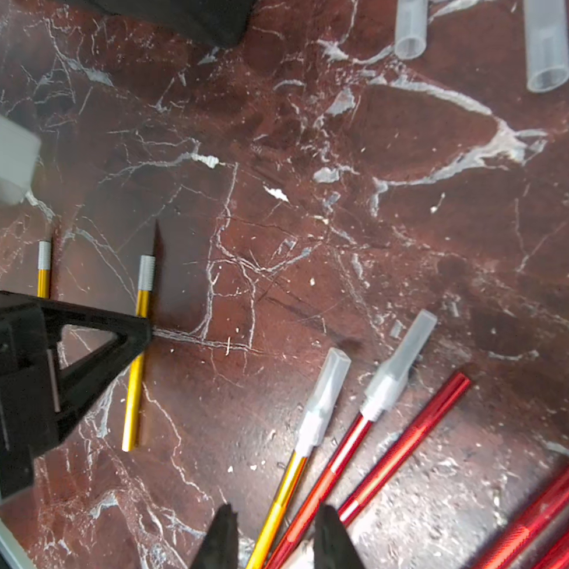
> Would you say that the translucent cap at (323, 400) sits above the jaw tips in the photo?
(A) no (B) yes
B
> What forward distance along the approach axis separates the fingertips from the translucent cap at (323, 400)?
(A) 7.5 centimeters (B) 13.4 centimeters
A
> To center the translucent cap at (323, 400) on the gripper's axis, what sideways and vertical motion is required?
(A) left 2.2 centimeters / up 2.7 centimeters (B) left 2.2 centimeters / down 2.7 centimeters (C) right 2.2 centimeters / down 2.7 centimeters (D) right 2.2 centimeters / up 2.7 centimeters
C
